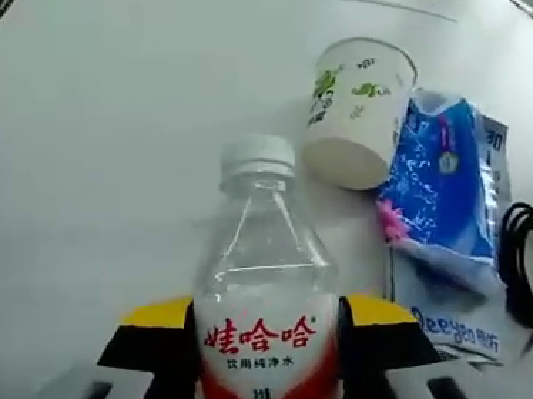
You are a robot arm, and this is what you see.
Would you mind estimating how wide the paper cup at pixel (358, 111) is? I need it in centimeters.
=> 5.2 cm
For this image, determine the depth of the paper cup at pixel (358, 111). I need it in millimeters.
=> 151 mm
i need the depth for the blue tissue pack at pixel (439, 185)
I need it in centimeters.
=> 17.1 cm
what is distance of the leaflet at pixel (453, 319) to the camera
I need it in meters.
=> 0.132 m
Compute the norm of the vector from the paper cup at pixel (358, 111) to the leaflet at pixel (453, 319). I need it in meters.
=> 0.132 m
